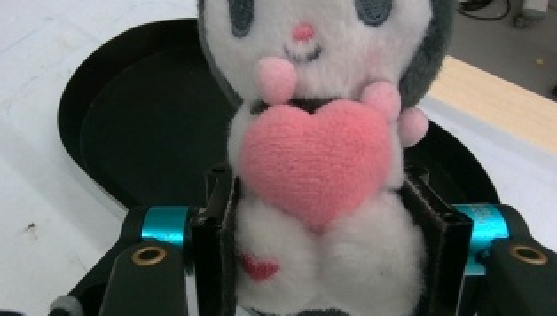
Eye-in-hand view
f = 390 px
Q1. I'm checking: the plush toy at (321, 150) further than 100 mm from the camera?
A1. Nope

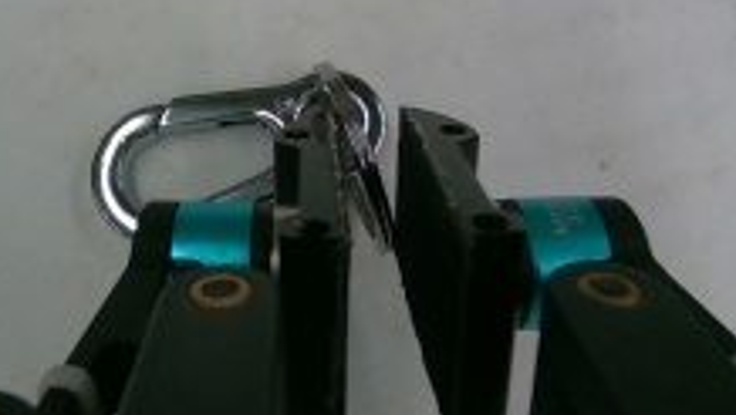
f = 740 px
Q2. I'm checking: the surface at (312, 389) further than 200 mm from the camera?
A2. Nope

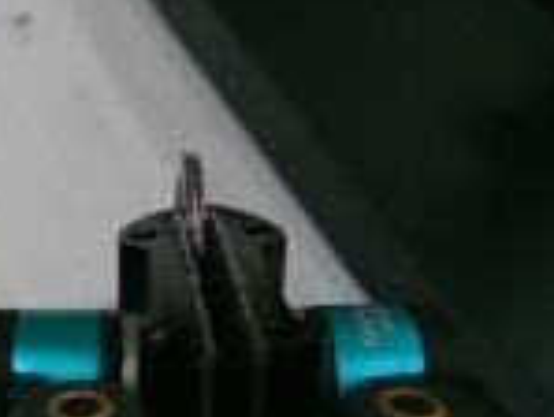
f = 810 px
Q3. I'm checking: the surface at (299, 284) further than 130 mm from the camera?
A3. Yep

